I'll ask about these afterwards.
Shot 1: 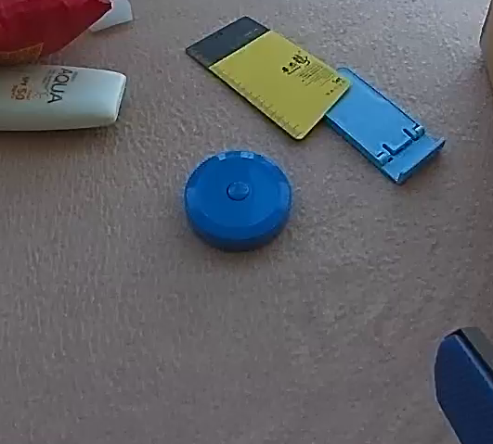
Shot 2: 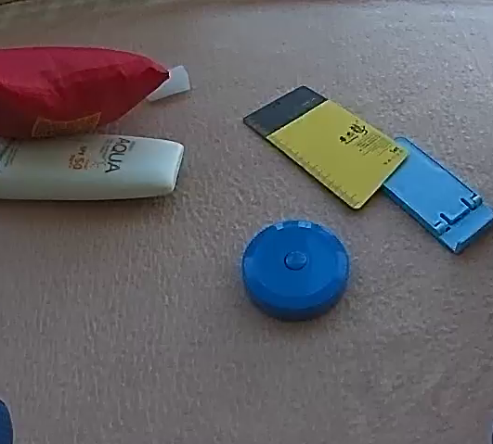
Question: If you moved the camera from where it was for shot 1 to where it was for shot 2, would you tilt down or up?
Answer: up

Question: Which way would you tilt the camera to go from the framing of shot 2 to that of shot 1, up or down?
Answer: down

